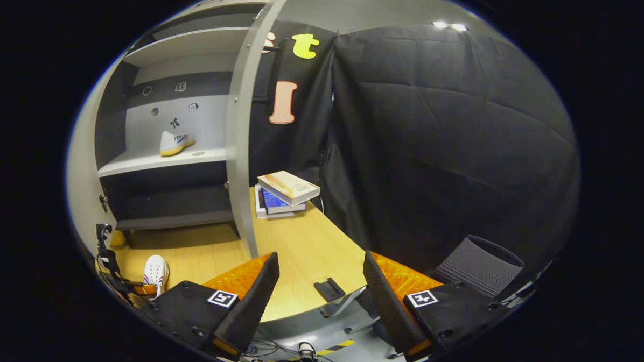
Question: Can you tell if the surface at (288, 85) is closer to the camera than the surface at (245, 208)?
A. No
B. Yes
Answer: A

Question: So which is further, the surface at (199, 263) or the surface at (376, 197)?
A. the surface at (199, 263)
B. the surface at (376, 197)
Answer: B

Question: what is distance of the surface at (333, 298) to the camera
A. 35.9 cm
B. 20.7 cm
Answer: A

Question: Depth to the surface at (417, 134), please.
A. 112.2 cm
B. 63.6 cm
Answer: B

Question: depth of the surface at (375, 86)
A. 33.8 cm
B. 73.9 cm
Answer: B

Question: I'd like to know the distance between the surface at (288, 85) and the surface at (199, 263).
A. 34.1 cm
B. 19.2 cm
C. 107.1 cm
D. 60.4 cm
Answer: C

Question: I'm wondering how far the surface at (417, 134) is from the surface at (375, 86).
A. 24.9 cm
B. 37.2 cm
C. 55.5 cm
Answer: B

